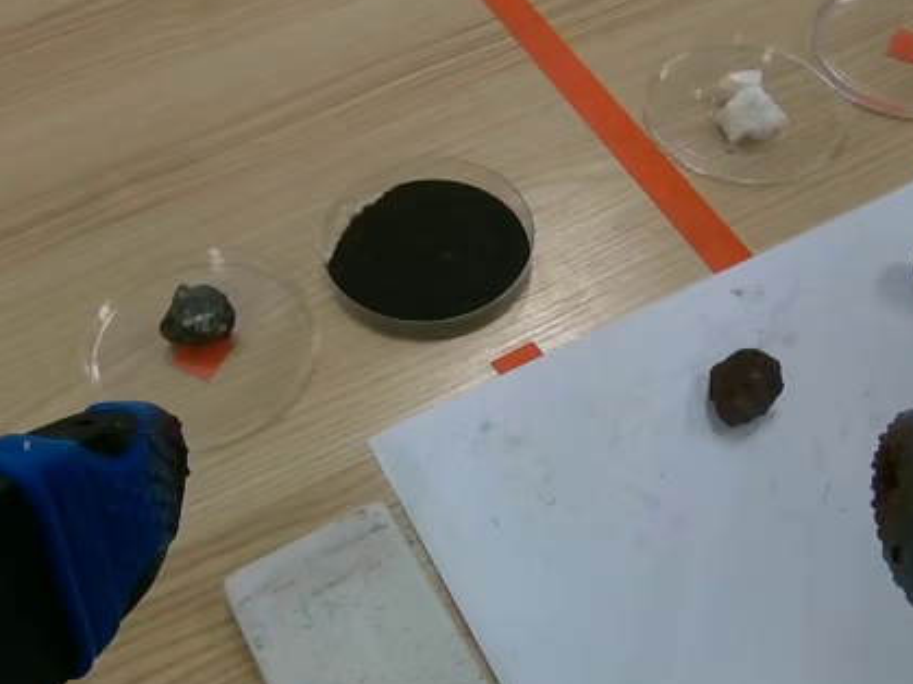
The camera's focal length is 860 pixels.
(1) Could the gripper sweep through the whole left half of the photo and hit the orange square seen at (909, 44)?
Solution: no
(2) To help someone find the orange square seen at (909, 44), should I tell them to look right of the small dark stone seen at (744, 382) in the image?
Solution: yes
